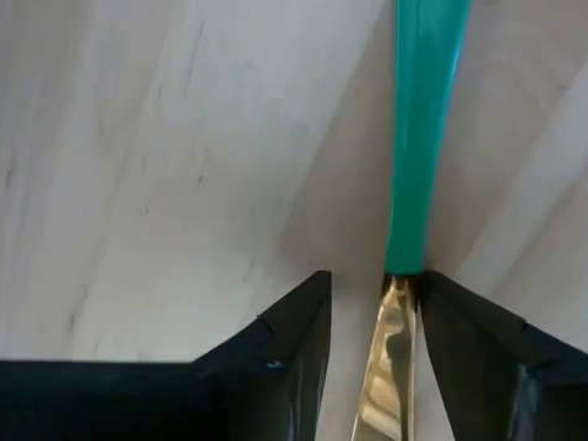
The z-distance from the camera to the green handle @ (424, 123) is 89 mm.
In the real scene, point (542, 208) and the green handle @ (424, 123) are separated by 36 mm, point to point.
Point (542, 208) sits 90 mm from the camera.
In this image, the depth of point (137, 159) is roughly 108 mm.
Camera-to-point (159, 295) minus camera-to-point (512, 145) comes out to 31 mm.
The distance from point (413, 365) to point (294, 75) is 81 mm.
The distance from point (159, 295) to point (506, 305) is 96 mm.
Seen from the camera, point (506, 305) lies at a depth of 99 mm.
